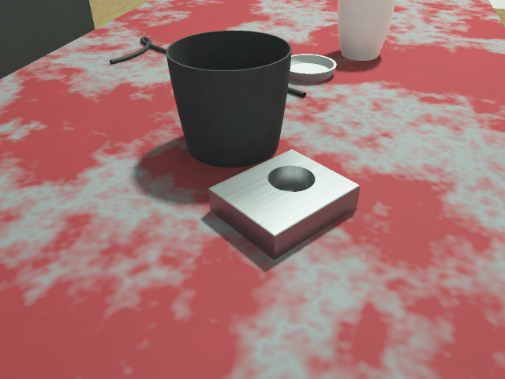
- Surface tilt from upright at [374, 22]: 5°
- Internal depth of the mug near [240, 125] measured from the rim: 6.9 cm
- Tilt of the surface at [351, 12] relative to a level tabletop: 87°
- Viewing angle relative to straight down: 55°
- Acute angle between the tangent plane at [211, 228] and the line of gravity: 90°
